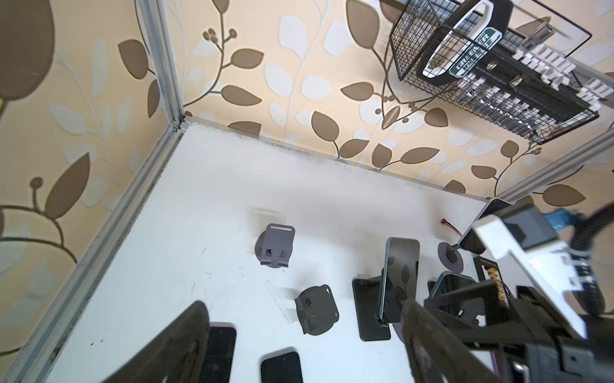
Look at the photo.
Which of the surface at [323, 165] and the surface at [284, 356] is at the greater distance from the camera?
a: the surface at [284, 356]
b: the surface at [323, 165]
b
Say which is more distant from the camera: the surface at [349, 312] or the surface at [55, 364].
a: the surface at [55, 364]
b: the surface at [349, 312]
b
Give the 3D distance separating the surface at [301, 32] and the surface at [284, 356].
a: 610 mm
b: 358 mm
c: 210 mm
a
how far away is the surface at [53, 333] from the camera in this shot
a: 89 mm
b: 336 mm
c: 216 mm
d: 139 mm
b
Estimate the distance from the camera to the surface at [131, 174].
a: 860 mm
b: 1430 mm
c: 517 mm
c
Distance of the surface at [53, 333] relative to the surface at [349, 312]?
a: 742 mm
b: 506 mm
b
what depth is the surface at [301, 32] at
a: 900 mm
b: 1724 mm
c: 245 mm
d: 470 mm
d
